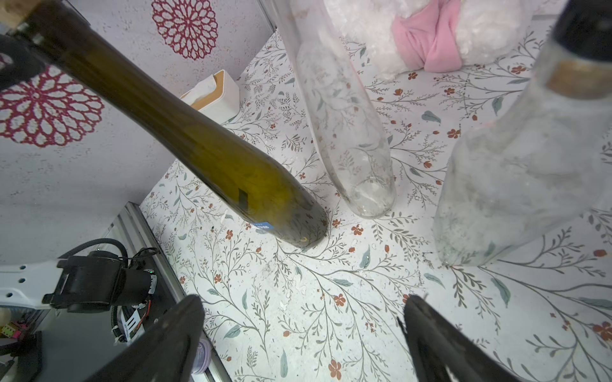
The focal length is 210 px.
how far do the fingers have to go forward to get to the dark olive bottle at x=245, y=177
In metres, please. ~0.121 m
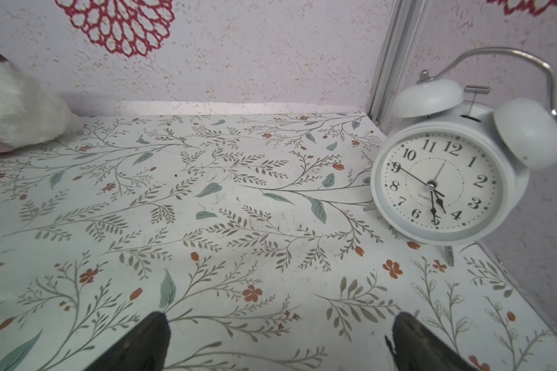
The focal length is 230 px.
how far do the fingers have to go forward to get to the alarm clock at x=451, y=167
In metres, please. ~0.118 m
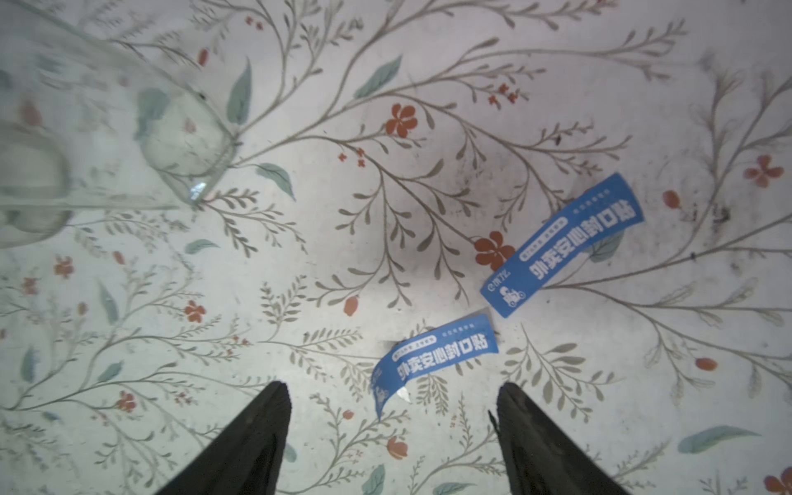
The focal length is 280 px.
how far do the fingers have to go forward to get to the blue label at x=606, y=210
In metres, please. ~0.051 m
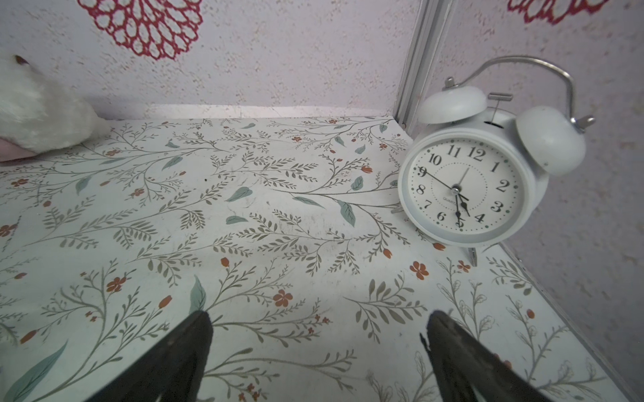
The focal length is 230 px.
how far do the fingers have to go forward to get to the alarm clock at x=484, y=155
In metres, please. ~0.115 m
